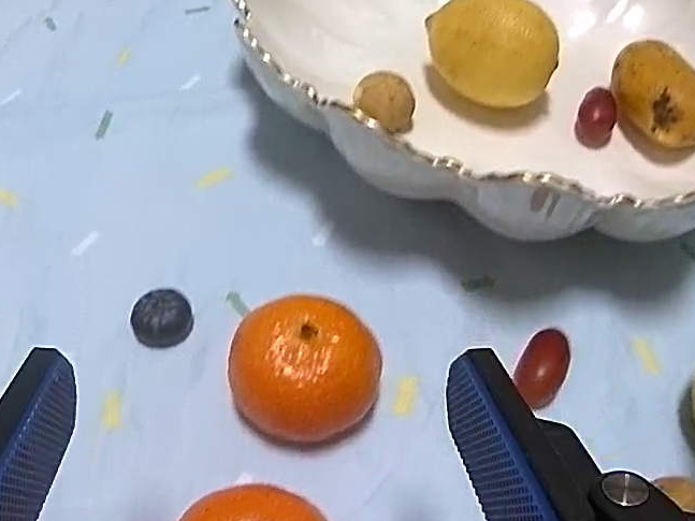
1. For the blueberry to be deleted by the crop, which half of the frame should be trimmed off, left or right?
Left
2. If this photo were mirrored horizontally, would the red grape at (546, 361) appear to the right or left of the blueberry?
Left
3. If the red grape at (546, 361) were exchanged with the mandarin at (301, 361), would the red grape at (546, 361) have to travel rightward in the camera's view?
No
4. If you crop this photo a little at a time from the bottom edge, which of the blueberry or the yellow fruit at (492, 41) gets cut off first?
The blueberry
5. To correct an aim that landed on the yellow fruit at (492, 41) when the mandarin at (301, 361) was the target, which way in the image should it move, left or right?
Left
